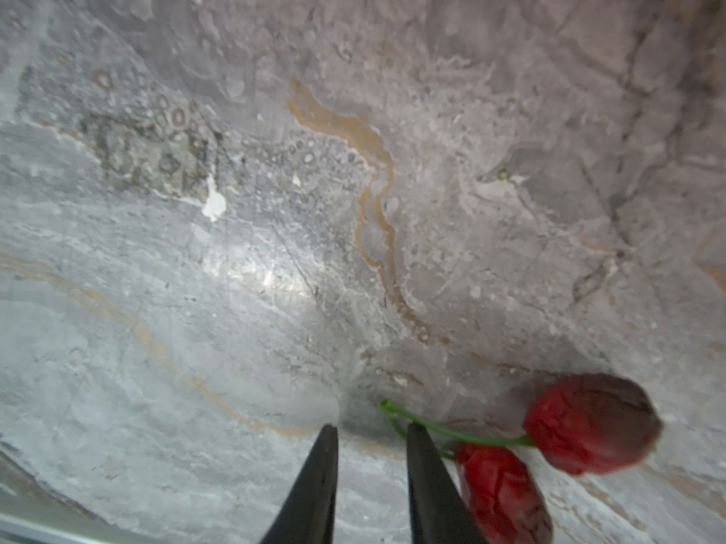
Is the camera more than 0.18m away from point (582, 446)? No.
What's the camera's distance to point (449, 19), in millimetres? 67mm.
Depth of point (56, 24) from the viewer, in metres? 0.077m.
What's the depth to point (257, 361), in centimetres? 10.1cm.
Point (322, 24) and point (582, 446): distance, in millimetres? 116mm.
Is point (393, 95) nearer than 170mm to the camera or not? Yes.
